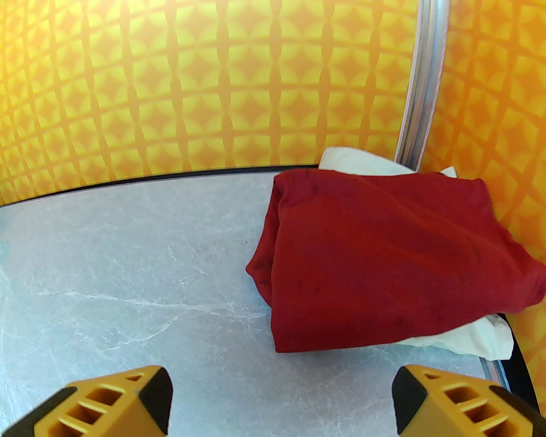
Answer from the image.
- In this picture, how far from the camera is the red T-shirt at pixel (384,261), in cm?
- 22.9 cm
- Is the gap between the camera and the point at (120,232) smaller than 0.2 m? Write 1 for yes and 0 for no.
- 0
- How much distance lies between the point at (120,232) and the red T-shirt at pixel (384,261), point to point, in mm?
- 324 mm
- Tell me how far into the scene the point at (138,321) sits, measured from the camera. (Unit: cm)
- 25.1 cm
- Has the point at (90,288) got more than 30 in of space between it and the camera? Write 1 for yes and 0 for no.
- 0
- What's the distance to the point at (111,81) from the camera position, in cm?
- 33.4 cm
